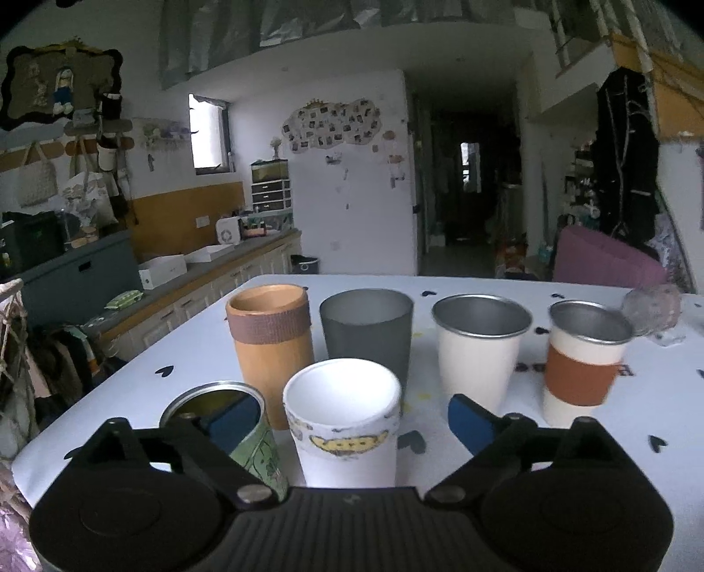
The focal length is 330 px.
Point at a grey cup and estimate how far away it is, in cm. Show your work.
Position in the image: (367, 335)
Endpoints: (323, 332), (411, 340)
Apparent size = sqrt((411 - 323)^2 + (340 - 332)^2) = 88 px
Actual size ≈ 6.6 cm
Distance = focal length * actual size / apparent size = 330 * 6.6 / 88 = 24.8 cm
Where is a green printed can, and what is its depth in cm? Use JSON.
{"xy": [259, 445], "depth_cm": 17.9}
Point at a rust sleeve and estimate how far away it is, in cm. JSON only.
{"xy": [580, 365], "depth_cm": 20.4}
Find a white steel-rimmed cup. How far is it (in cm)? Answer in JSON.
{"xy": [479, 348], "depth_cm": 21.9}
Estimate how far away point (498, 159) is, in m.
3.67
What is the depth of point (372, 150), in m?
2.50
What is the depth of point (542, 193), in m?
2.16
